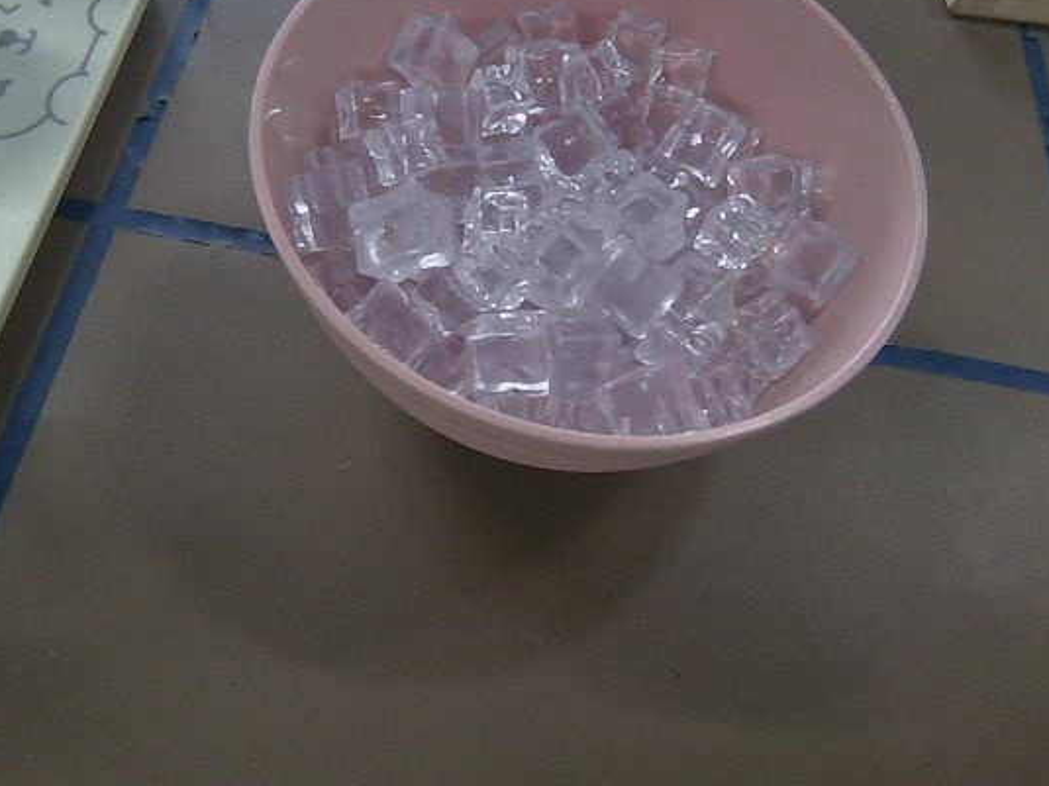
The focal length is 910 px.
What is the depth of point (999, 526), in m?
0.326
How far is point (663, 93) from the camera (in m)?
0.332
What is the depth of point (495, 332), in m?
0.267
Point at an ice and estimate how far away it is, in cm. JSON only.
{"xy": [434, 51], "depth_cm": 31.9}
